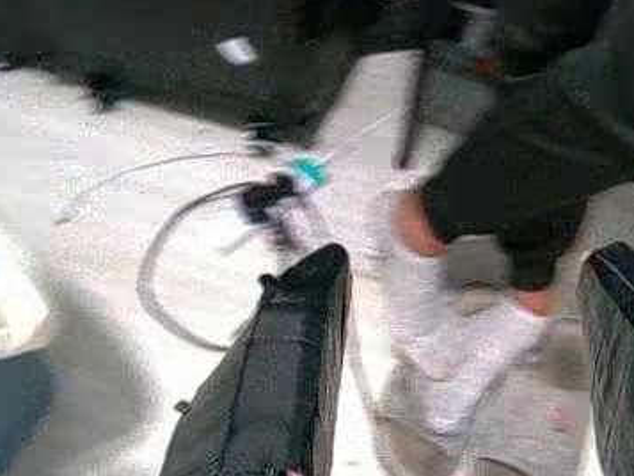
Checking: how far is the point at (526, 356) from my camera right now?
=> The distance between the lens and the point at (526, 356) is 79.7 centimetres.
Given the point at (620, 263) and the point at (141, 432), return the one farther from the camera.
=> Comparing how far the point at (620, 263) and the point at (141, 432) are from the camera, the farther is the point at (141, 432).
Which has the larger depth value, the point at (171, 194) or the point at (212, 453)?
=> Of the point at (171, 194) and the point at (212, 453), the more remote from the camera is the point at (171, 194).
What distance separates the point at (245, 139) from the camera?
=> From the lens, the point at (245, 139) is about 108.6 centimetres away.
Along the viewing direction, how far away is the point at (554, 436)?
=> In camera coordinates, the point at (554, 436) has a depth of 74.0 centimetres.
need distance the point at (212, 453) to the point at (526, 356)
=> Straight-line distance, the point at (212, 453) to the point at (526, 356): 77.4 centimetres.
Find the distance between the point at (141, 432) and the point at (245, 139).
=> The estimated distance from the point at (245, 139) to the point at (141, 432) is 44.9 centimetres.
